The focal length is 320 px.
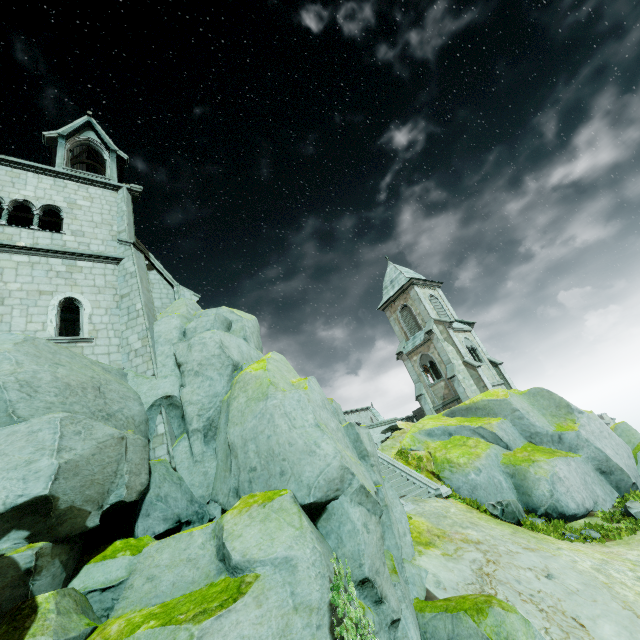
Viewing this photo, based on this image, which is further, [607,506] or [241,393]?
[607,506]

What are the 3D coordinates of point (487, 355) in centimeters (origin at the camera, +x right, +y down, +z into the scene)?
(1680, 356, 3209)

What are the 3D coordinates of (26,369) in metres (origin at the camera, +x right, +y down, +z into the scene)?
(-6.97, 1.18, 7.60)

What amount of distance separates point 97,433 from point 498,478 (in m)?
17.7

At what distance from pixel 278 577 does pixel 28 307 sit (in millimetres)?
12646

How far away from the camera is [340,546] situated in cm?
710

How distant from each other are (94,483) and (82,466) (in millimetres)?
594

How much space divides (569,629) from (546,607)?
650 mm

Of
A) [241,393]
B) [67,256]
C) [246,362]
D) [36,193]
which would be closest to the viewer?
[241,393]

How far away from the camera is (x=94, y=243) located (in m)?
14.5

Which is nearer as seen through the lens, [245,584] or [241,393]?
[245,584]

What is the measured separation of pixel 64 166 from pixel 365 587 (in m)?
22.0

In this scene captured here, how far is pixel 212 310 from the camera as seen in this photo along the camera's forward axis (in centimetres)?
1436

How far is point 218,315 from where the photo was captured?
1320cm

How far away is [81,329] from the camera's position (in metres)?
12.3

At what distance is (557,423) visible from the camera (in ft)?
63.8

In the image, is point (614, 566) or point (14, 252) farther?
point (14, 252)

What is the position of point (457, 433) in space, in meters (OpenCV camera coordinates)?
(8.59, 7.09, 19.98)

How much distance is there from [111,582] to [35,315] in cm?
956

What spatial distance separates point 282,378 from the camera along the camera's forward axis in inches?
376

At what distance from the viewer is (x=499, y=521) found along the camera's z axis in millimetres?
13000

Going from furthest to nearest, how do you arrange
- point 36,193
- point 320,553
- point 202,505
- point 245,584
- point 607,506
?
point 607,506 → point 36,193 → point 202,505 → point 320,553 → point 245,584

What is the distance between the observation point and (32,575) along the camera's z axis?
5.78 m
